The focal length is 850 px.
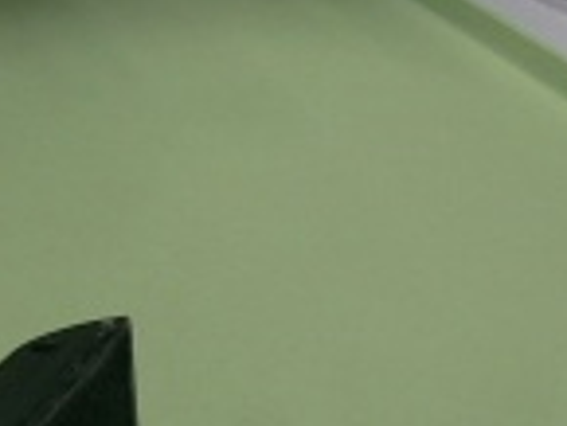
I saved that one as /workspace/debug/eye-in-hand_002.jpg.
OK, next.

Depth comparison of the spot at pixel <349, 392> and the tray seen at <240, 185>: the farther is the tray seen at <240, 185>.
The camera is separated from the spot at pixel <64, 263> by 27 cm.
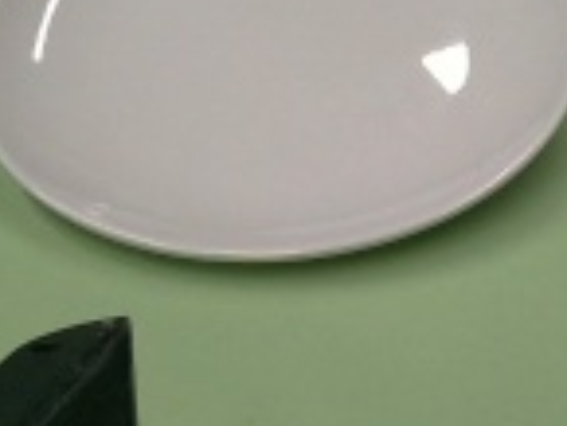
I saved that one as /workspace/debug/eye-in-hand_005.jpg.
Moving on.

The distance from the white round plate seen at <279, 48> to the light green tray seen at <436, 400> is 17 cm.
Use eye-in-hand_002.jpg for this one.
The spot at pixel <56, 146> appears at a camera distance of 32 cm.
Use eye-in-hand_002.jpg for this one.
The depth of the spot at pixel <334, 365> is 22 cm.
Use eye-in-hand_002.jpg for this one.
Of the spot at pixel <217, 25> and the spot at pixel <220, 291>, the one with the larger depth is the spot at pixel <217, 25>.
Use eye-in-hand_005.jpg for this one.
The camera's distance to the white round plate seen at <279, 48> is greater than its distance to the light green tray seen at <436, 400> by 12 cm.
